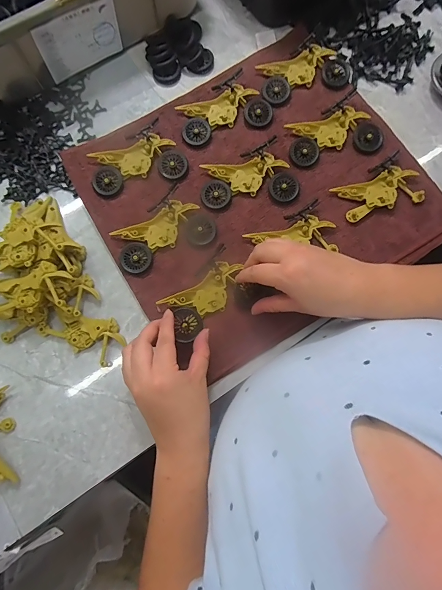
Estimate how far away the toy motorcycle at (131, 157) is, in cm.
41.2
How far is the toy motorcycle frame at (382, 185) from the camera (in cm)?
40.5
